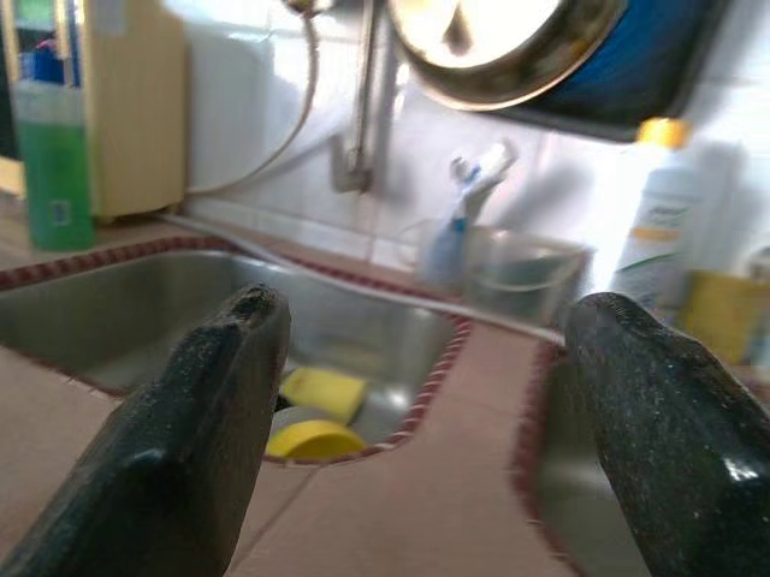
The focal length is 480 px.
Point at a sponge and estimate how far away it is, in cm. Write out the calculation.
Position in the image: (338, 393)
Edges: (288, 376), (360, 404)
Size in pixels = sqrt((360 - 288)^2 + (404 - 376)^2) = 77 px
Real size ≈ 9.6 cm
Distance from the camera = focal length * real size / size in pixels = 480 * 9.6 / 77 = 59.8 cm
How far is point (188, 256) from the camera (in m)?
0.626
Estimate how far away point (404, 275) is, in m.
0.627
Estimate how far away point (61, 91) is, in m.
0.487
